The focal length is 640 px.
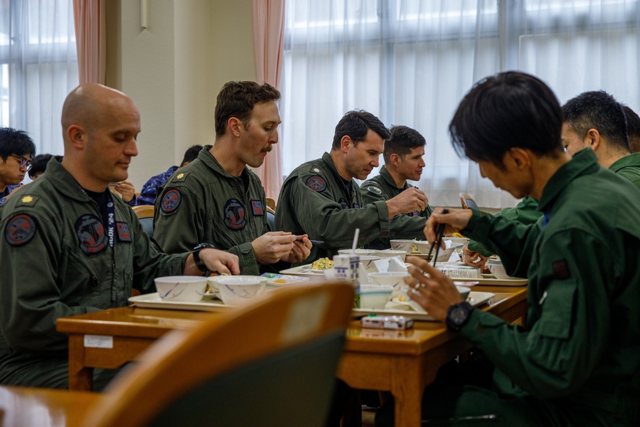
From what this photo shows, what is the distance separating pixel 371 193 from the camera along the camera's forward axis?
12.1 ft

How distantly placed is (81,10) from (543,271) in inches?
217

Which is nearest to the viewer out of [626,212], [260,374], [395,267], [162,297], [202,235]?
[260,374]

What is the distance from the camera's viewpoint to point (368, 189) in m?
3.71

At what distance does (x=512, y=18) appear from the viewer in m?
4.87

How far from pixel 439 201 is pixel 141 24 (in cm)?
282

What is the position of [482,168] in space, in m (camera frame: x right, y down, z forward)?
(0.34, -0.09, 1.34)

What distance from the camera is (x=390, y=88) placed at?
5.20 meters

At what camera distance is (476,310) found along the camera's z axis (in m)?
1.21

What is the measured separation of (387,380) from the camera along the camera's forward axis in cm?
111

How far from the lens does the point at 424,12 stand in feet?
16.6

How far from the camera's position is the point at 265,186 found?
5434 mm

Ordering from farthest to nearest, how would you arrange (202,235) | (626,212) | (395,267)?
(202,235) → (395,267) → (626,212)

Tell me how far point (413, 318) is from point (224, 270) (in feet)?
2.07

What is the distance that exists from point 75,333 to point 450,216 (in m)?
0.91

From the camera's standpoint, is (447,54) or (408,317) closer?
(408,317)

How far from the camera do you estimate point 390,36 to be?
520 cm

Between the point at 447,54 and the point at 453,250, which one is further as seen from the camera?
the point at 447,54

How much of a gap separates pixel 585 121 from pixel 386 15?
3.06 meters

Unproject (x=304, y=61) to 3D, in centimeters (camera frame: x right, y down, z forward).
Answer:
(-13, -130, 544)

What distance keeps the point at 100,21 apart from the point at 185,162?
1899 mm

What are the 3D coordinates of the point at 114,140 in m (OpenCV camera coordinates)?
(-0.57, -0.20, 1.75)

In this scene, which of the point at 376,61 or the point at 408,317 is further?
the point at 376,61
